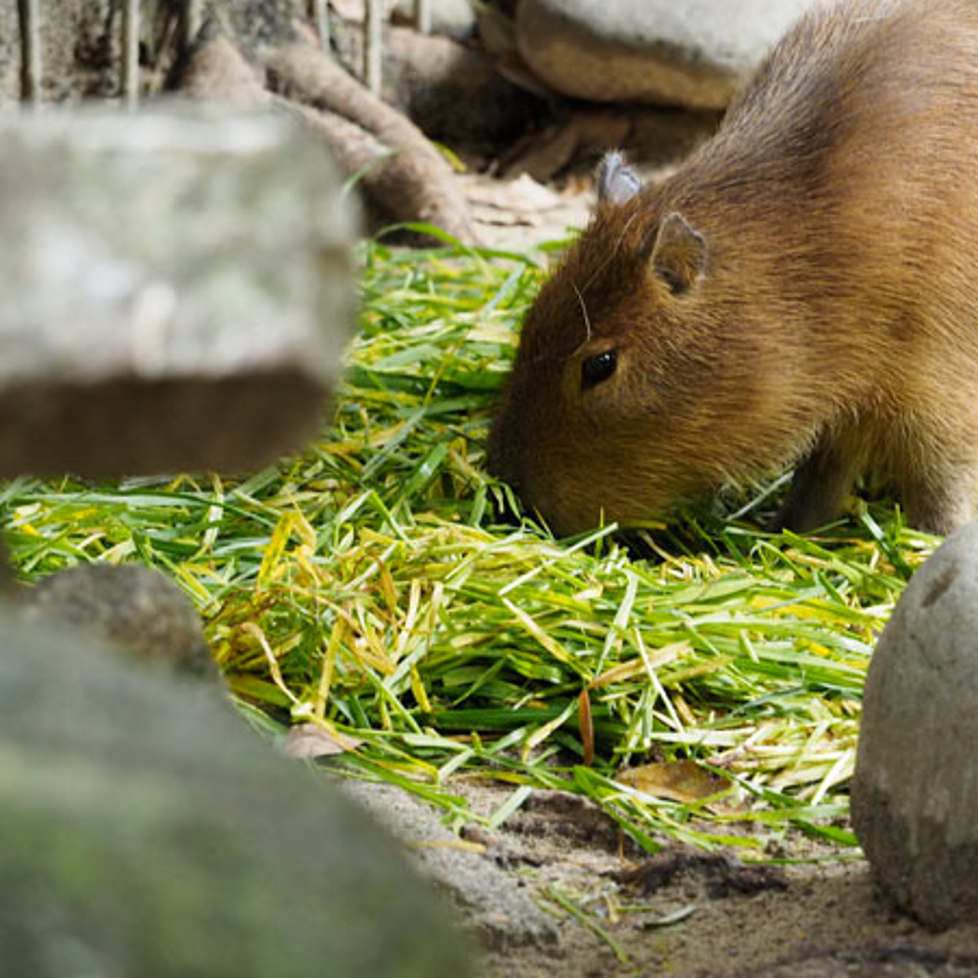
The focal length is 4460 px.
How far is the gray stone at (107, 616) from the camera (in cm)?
367.2
